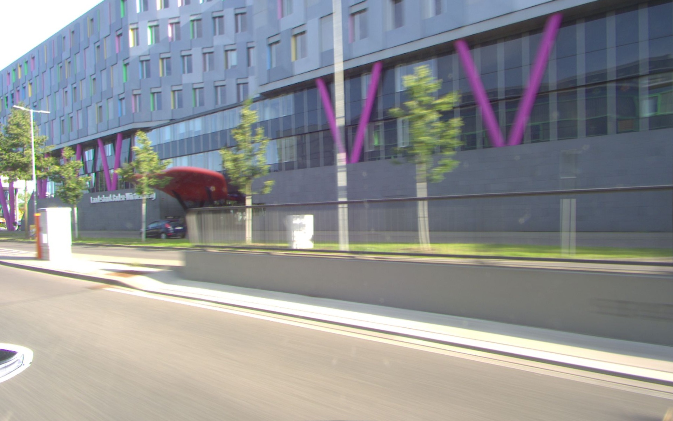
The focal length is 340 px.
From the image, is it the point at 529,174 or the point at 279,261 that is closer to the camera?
the point at 279,261

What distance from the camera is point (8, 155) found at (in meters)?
29.1

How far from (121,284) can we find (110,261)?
11.8 feet

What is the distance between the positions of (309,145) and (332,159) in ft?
8.81

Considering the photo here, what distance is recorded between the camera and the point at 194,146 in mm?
36625

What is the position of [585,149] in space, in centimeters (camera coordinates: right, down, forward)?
(1332, -345, 1841)

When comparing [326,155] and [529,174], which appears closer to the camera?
[529,174]

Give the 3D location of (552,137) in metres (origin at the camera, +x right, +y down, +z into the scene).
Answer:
(12.66, -4.50, 20.25)

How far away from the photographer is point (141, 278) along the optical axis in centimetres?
821

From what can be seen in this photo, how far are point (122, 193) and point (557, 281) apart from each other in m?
48.5

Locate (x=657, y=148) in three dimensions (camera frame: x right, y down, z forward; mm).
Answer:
(15768, -3221, 16948)

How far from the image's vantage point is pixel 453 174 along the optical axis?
22000 mm

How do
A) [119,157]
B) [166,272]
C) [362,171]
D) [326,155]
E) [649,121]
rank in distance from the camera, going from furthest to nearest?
1. [119,157]
2. [326,155]
3. [362,171]
4. [649,121]
5. [166,272]

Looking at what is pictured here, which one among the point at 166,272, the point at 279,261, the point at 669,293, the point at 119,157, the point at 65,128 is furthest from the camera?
the point at 65,128

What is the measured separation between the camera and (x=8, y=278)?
29.4 ft

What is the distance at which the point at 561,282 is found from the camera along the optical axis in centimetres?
440

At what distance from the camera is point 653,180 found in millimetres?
17013

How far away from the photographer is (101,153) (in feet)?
158

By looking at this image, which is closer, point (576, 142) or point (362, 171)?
point (576, 142)

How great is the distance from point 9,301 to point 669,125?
86.5 feet

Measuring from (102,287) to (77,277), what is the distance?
2.00 m

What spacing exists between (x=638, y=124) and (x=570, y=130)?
2.98 meters

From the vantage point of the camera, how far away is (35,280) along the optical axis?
8.55m
